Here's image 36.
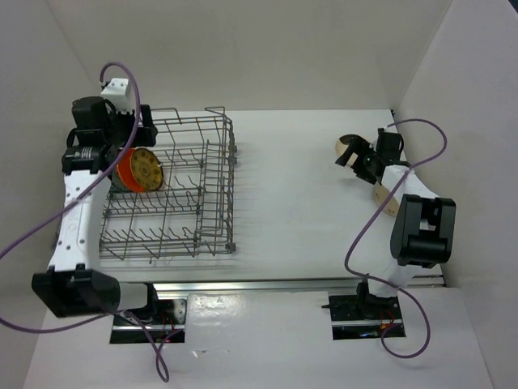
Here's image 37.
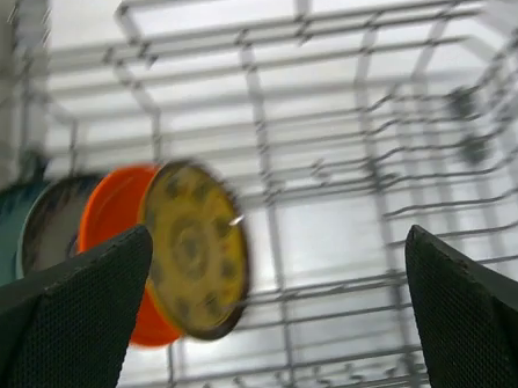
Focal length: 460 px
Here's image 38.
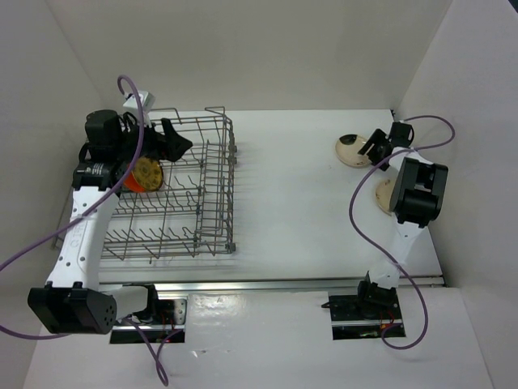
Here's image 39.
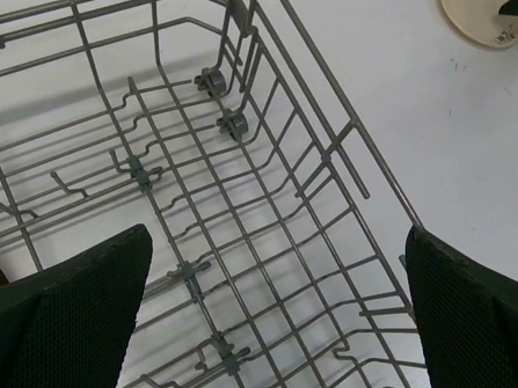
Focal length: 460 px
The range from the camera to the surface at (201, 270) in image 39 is 44.0 cm.
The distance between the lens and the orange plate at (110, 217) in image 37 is 36.4 cm.
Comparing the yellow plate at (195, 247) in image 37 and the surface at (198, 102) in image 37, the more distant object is the surface at (198, 102) in image 37.
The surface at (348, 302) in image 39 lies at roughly 47.1 cm from the camera.
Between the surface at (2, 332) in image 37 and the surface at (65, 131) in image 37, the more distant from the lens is the surface at (65, 131) in image 37.
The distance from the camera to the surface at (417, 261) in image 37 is 12.9 cm.
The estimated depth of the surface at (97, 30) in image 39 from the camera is 51.3 cm.
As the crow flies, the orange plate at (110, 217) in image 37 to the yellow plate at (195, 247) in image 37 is 7.4 cm.
